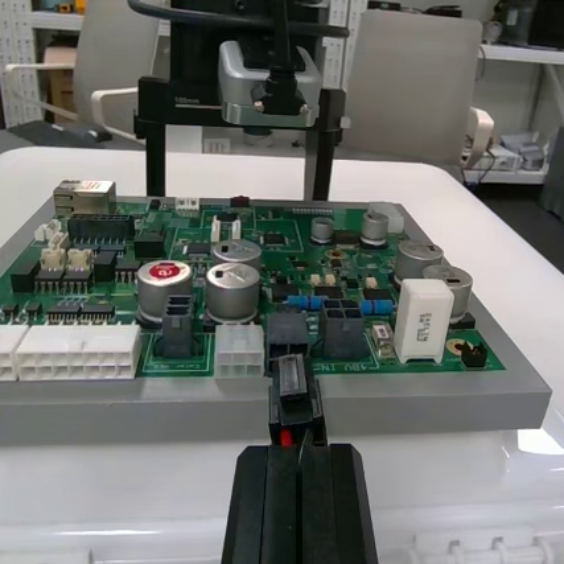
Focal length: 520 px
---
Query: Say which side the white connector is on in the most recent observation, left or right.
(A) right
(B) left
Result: B
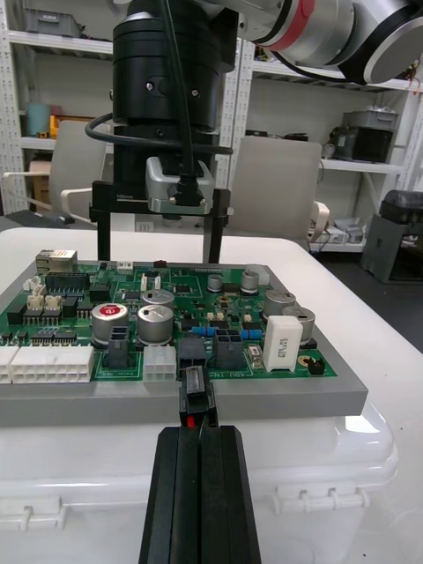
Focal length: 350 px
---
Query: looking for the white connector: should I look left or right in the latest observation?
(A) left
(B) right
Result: A
